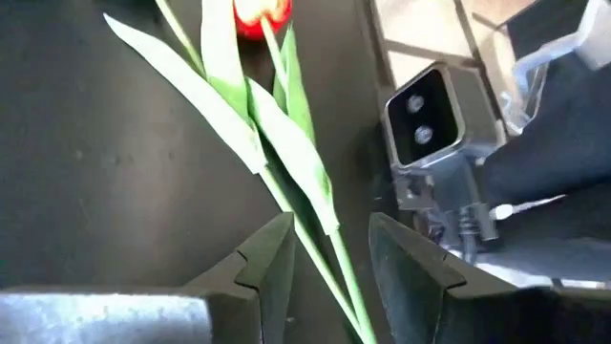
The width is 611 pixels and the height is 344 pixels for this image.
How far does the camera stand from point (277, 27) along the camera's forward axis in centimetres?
15.4

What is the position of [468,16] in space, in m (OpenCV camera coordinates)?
(0.973, -0.955, 1.852)

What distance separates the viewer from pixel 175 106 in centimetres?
13.9

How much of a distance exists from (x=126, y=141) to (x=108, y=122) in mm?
11

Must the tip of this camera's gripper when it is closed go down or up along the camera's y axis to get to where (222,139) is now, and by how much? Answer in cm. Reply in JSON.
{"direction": "up", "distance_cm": 3.5}

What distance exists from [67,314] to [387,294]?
0.075 m

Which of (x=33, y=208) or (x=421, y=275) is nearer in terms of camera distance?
(x=421, y=275)

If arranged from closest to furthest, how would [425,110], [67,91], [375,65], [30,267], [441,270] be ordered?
[441,270] < [30,267] < [67,91] < [425,110] < [375,65]

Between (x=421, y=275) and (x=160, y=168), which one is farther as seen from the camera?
(x=160, y=168)

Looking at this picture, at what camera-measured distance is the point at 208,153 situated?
138 millimetres

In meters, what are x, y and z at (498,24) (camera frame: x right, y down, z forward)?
(1.219, -0.957, 1.948)

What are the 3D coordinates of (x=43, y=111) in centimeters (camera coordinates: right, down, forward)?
(-10.2, -2.5, 11.8)

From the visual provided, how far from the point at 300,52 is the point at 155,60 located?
7.8cm

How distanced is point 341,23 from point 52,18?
152 mm

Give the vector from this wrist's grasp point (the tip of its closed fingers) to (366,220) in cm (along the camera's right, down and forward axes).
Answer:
(2.0, 0.4, 4.7)

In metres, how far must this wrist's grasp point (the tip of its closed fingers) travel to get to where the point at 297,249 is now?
0.036

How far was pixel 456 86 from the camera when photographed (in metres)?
0.140

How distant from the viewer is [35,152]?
0.113 metres

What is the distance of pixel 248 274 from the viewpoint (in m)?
0.062

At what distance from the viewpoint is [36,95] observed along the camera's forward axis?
11.9 cm

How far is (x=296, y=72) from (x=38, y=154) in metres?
0.110

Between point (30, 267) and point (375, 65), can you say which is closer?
point (30, 267)

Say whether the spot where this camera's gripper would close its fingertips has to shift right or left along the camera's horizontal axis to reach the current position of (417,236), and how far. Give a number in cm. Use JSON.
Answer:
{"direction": "right", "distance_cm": 2.0}

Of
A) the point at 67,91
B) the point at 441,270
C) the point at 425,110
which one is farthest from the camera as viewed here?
the point at 425,110

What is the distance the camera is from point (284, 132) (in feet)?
0.457

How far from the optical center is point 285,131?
0.139 metres
